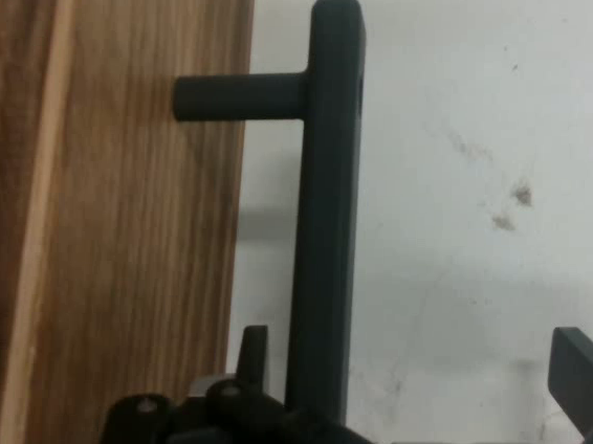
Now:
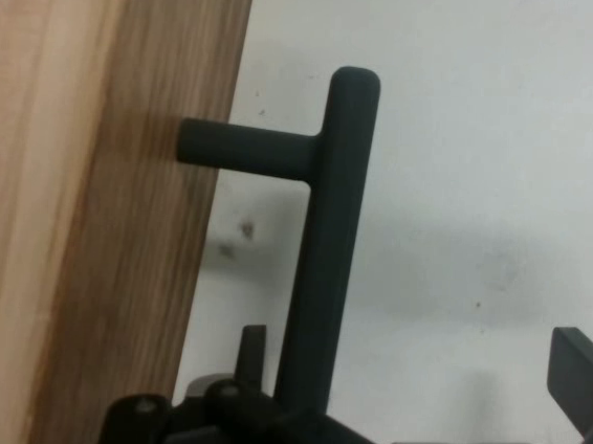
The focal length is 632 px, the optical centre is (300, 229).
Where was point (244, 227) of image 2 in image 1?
[517, 194]
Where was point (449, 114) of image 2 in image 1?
out of view
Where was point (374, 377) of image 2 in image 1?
out of view
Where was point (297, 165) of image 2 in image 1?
moved
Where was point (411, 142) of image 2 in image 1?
out of view
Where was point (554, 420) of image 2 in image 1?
out of view
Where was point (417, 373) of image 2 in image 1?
out of view
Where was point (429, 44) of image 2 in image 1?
out of view
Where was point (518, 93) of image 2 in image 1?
out of view
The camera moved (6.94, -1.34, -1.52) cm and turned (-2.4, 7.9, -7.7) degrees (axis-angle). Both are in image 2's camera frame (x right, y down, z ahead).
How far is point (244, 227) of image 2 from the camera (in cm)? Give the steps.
Same point in image 1: (517, 194)
Lens distortion: small
Corrected for the turn = (517, 194) rotated by (2.4, -7.9, 7.7) degrees = (428, 192)
Disparity in x = 428 - 244 = 184 px
Pixels from centre = 428 - 300 = 128 px
Depth = (focal length * move right - pixels from centre * move ahead) / disparity = (632 * 6.94 - 128 * (-1.52)) / 184 = (4386.08 - (-194.56)) / 184 = 4580.64 / 184 = 24.9 cm
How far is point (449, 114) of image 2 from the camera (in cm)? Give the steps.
Same point in image 1: out of view, so can't triangulate
Depth by eye: about 24.9 cm
